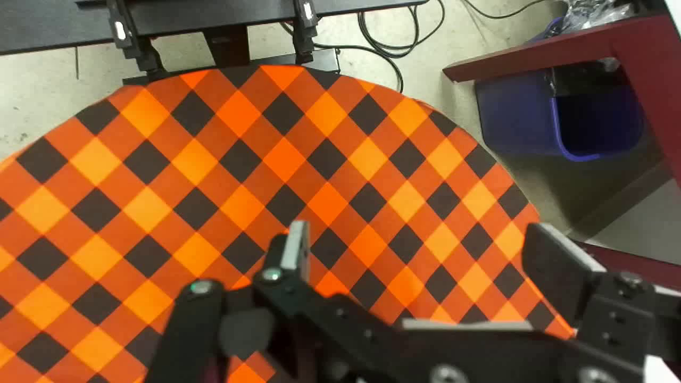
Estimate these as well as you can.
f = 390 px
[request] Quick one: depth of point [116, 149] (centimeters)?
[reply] 45.9 cm
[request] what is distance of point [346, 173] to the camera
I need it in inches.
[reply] 20.0 in
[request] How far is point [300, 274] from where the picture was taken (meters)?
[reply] 0.127 m
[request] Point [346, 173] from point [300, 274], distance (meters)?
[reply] 0.386 m
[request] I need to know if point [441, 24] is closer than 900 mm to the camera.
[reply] Nope
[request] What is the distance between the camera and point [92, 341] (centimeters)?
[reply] 47.0 cm
